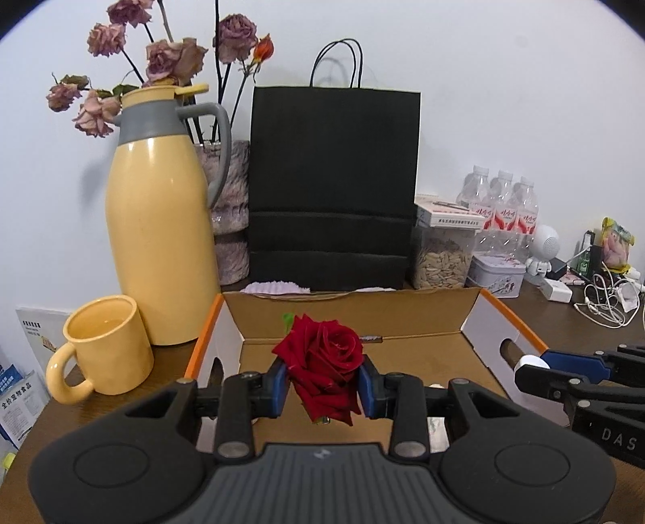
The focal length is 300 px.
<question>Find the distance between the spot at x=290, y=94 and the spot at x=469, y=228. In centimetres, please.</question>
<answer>33.4 centimeters</answer>
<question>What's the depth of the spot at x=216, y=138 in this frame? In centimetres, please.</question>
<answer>38.5 centimeters</answer>
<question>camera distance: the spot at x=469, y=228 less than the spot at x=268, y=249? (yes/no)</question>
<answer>yes</answer>
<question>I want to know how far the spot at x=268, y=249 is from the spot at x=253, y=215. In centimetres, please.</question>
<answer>5.9 centimeters</answer>
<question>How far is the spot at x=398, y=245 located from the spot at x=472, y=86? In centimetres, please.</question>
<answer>37.3 centimeters</answer>
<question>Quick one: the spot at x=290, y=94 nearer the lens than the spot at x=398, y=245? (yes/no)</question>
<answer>yes</answer>
